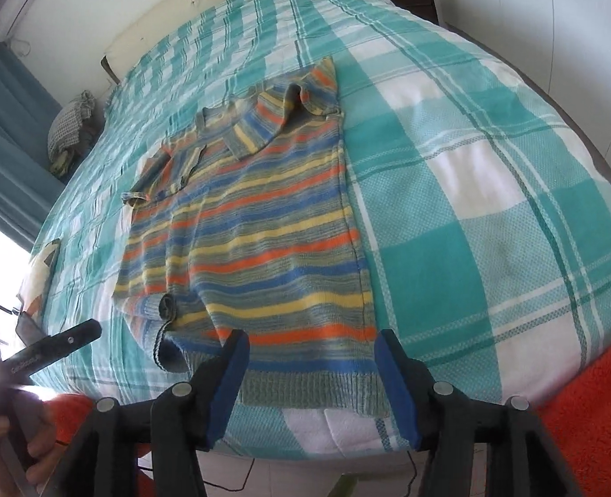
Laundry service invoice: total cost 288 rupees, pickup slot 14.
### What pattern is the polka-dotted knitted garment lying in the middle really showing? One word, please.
Striped

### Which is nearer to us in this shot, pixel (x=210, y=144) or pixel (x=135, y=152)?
pixel (x=210, y=144)

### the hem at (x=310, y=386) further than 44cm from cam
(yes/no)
no

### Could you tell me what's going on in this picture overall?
A colourful knitted garment is laid out on a bed, with its sleeves partly folded and crumpled. Dark gripper fingers reach in from the bottom edge, and a hand is visible at the lower left. There is a curtain at the left and pale cupboard-like panels at the upper right.

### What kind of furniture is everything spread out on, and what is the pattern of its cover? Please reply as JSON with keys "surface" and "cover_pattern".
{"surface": "bed", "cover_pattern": "teal and white checks"}

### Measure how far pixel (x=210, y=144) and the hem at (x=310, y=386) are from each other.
40.7cm

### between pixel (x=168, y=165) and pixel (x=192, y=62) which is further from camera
pixel (x=192, y=62)

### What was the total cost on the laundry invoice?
288 rupees

